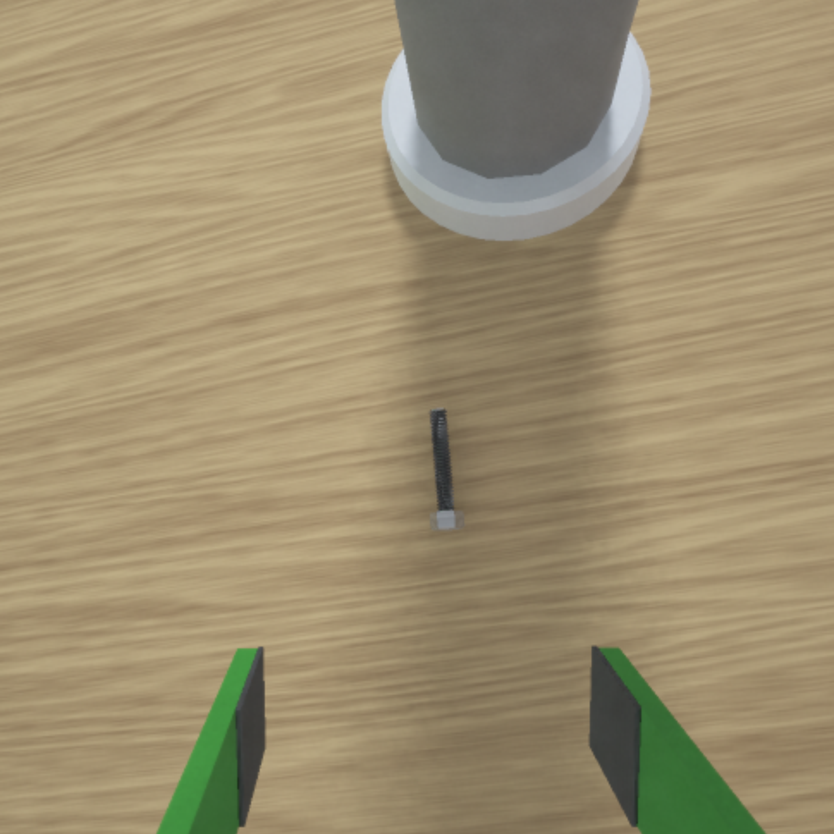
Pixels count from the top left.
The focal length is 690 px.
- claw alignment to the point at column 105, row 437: Left by 10.9 centimeters, up by 3.4 centimeters.
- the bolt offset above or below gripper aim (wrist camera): Up by 2.7 centimeters.
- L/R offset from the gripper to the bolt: Right by 1.1 centimeters.
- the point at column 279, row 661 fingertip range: 9.7 centimeters.
